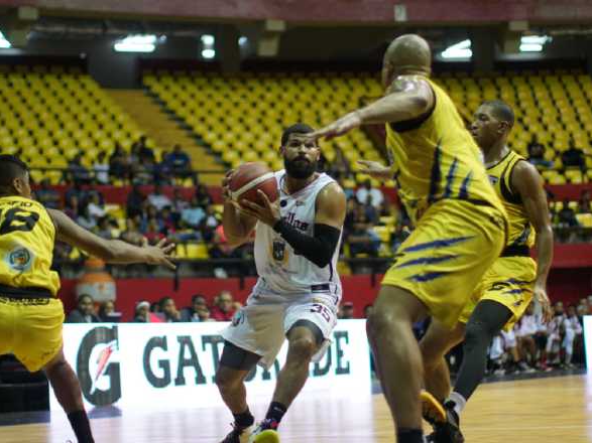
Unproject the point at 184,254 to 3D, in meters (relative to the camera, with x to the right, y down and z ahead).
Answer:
(-2.05, 0.60, 20.55)

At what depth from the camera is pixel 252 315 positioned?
7.10 m

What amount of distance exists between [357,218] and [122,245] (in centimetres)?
1602

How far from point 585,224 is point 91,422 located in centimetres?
1694

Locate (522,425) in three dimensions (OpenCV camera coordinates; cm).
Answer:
(172, 155, 848)

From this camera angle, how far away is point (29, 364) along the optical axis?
20.2 feet

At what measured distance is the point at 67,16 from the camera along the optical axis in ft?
93.9

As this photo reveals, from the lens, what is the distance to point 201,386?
14425mm

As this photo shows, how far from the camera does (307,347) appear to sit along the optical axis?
6.61 m

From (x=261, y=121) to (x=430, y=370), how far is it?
2230 cm

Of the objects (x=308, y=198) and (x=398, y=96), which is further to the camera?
(x=308, y=198)

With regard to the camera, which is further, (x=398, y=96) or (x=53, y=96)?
(x=53, y=96)

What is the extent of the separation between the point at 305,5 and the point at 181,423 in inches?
790

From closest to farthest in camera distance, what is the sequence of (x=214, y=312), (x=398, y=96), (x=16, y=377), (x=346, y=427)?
(x=398, y=96) < (x=346, y=427) < (x=16, y=377) < (x=214, y=312)

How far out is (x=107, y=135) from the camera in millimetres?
26361

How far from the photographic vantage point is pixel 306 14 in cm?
2886

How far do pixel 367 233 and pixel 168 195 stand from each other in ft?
14.0

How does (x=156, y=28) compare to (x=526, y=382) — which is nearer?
(x=526, y=382)

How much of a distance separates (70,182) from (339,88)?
37.6ft

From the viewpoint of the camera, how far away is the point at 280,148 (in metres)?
7.10

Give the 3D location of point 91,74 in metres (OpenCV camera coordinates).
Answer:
(-6.10, -4.41, 33.43)

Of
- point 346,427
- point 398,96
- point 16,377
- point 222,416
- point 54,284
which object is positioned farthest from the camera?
point 16,377

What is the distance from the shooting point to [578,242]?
25.1 m
